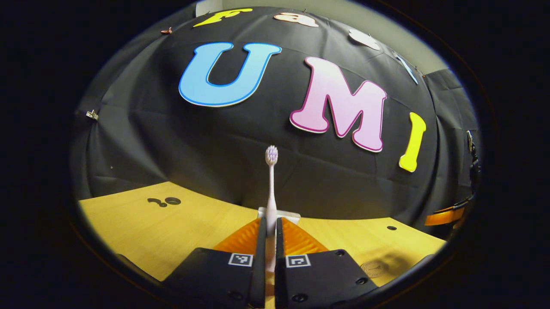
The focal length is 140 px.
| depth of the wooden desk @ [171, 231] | 0.176 m |
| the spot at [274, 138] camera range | 0.373 m |
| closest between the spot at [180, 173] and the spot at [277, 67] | the spot at [277, 67] |
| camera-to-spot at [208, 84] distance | 0.323 m |
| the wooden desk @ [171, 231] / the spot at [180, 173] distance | 0.283 m |
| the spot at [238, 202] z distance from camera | 0.432 m |
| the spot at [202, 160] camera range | 0.391 m |
